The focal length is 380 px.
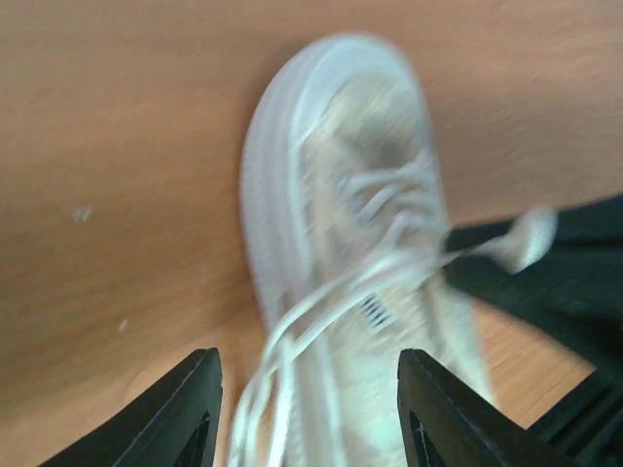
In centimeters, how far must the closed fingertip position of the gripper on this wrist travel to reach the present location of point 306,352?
6.1

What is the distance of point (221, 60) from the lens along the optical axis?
0.664 feet

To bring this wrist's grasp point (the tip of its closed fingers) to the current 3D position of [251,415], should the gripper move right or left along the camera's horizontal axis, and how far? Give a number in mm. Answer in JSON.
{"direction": "left", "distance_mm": 26}

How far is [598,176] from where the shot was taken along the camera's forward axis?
365 millimetres

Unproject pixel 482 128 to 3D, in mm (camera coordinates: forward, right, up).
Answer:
(295, 136, 83)

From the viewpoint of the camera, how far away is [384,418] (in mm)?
136

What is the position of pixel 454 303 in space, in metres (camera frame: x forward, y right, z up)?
(0.145, 0.056, -0.026)

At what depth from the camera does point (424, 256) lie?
0.493ft

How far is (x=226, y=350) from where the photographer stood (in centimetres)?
17.6

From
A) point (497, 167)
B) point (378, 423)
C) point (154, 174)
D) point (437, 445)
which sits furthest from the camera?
point (497, 167)

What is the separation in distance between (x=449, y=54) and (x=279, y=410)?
281 millimetres

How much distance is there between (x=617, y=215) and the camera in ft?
0.299

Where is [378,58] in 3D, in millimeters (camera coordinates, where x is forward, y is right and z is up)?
(187, 35, 87)

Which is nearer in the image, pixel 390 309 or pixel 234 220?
pixel 390 309

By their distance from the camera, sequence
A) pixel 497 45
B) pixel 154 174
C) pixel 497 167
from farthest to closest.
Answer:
pixel 497 45 > pixel 497 167 > pixel 154 174

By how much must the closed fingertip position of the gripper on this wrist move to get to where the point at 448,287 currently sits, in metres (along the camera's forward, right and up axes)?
(0.018, 0.041, 0.019)

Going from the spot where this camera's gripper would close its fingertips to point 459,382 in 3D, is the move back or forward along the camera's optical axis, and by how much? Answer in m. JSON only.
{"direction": "back", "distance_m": 0.021}

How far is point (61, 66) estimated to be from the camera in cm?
16.6

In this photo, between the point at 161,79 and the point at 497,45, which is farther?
the point at 497,45

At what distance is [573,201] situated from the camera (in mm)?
336

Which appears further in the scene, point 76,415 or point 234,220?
point 234,220

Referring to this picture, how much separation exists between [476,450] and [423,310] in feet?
0.279

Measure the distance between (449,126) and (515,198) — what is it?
8.1 centimetres

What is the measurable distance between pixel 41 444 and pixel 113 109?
0.457 feet

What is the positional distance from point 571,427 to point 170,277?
12.35 inches

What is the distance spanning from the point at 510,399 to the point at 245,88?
0.863ft

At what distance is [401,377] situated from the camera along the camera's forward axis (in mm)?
95
